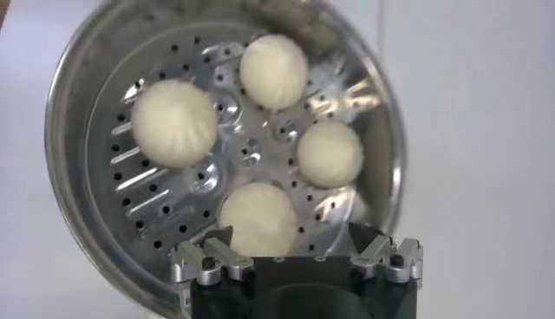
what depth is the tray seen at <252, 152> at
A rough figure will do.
30 cm, roughly.
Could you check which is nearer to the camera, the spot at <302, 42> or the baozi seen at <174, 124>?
The baozi seen at <174, 124>, I think.
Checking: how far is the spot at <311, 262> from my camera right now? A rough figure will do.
About 16 cm.
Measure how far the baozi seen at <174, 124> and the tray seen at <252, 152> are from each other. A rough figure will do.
9 cm
